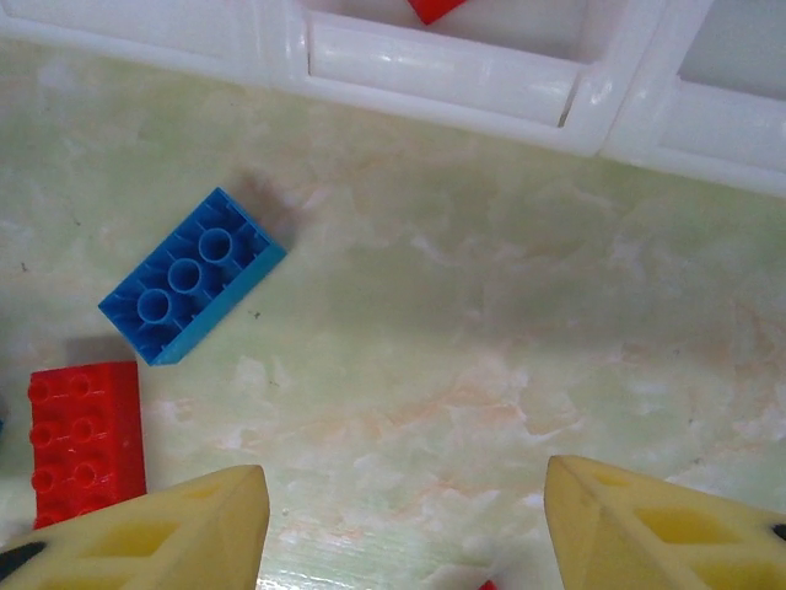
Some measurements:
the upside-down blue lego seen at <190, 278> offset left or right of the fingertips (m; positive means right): -0.081
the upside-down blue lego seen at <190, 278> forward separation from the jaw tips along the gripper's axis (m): 0.099
